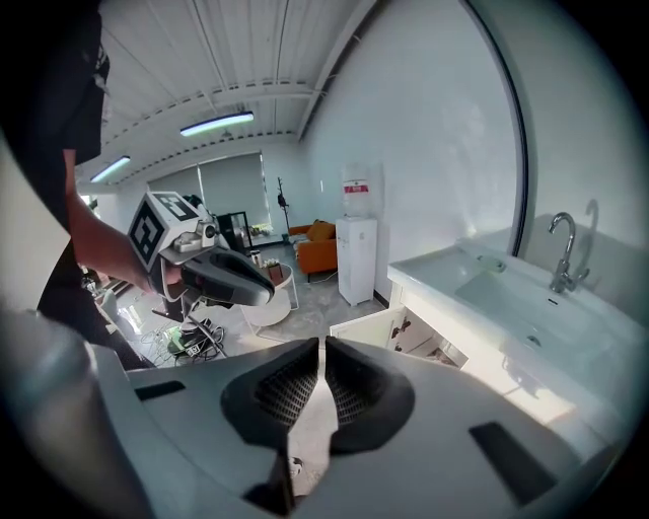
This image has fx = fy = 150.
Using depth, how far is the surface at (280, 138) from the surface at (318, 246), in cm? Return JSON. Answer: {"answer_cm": 316}
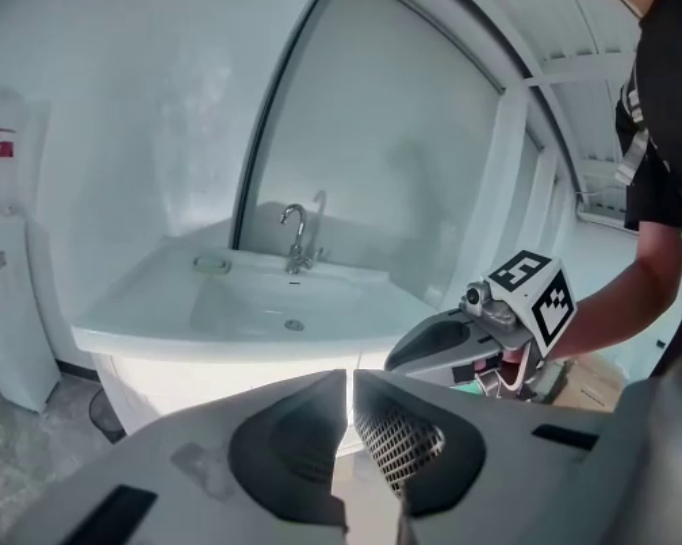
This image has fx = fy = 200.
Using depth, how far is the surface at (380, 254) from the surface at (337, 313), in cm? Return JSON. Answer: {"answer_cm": 50}
